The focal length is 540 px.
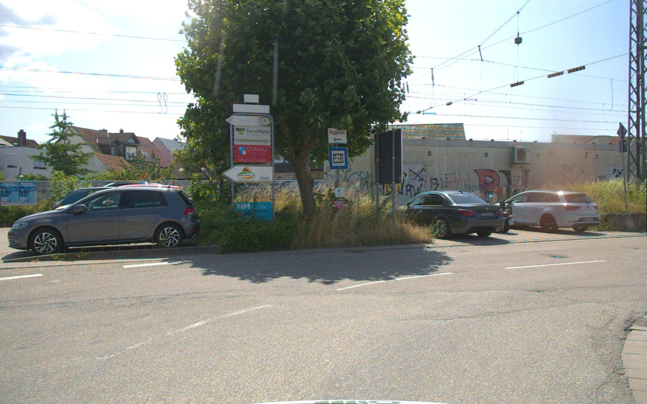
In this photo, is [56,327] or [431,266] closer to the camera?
[56,327]

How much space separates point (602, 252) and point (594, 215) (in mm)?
5312

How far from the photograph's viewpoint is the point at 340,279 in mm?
9604

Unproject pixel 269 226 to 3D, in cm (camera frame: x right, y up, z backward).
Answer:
(-155, -68, -1415)

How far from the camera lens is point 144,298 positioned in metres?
8.25

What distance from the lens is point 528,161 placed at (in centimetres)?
2594

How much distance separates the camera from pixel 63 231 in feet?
39.5

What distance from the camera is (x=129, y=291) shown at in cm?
843

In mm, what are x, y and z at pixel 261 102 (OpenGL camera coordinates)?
(-1878, 2570, -15219)

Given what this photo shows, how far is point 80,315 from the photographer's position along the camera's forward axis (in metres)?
6.89

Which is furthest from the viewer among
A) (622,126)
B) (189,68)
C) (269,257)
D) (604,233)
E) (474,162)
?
(474,162)

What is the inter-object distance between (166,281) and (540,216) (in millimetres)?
14493

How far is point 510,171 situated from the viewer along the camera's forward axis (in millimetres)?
25565

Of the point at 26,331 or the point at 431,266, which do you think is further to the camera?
the point at 431,266

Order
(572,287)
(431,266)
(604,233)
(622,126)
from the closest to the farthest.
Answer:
(572,287) → (431,266) → (604,233) → (622,126)

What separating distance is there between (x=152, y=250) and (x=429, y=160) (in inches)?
578

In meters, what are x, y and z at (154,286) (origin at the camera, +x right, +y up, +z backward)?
(-2.90, -1.39, -9.03)

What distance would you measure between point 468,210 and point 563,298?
8065 mm

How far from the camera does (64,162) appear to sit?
48.8 m

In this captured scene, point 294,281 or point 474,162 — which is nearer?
point 294,281

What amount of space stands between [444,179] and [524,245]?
962 cm

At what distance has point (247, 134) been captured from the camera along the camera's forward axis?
14.5 m

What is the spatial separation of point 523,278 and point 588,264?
2646 millimetres
